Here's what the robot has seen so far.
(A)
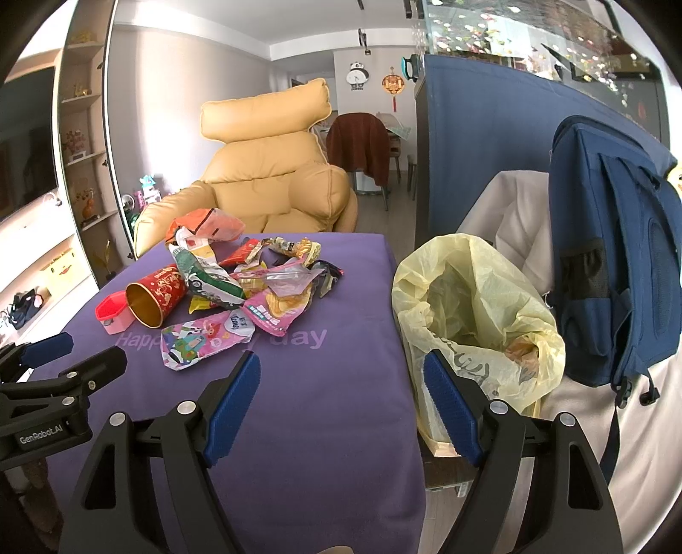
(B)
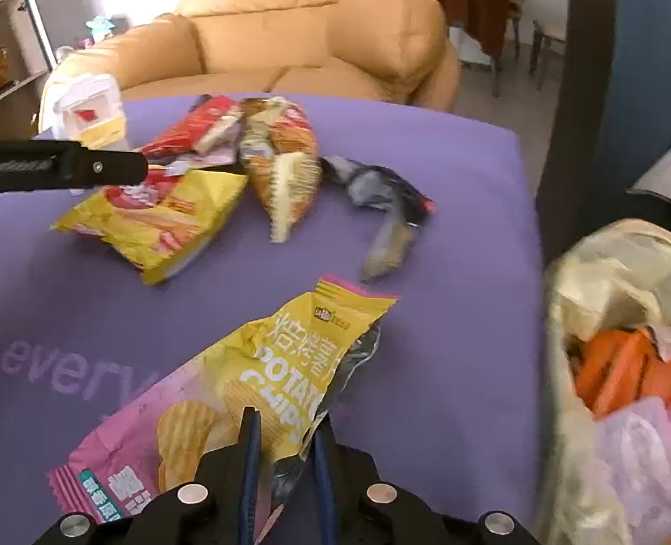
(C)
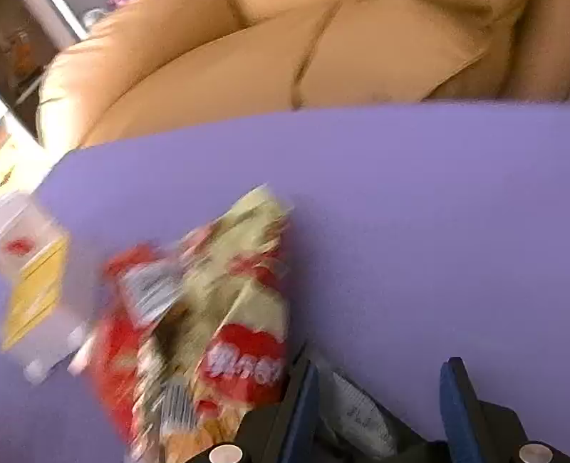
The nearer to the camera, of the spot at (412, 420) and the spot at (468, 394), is the spot at (468, 394).
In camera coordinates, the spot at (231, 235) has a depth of 162 mm.
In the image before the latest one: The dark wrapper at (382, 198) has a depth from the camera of 198 mm.
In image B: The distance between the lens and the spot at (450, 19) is 1536 mm.
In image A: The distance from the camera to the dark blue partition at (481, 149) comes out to 473 mm.
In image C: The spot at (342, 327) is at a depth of 147 mm.
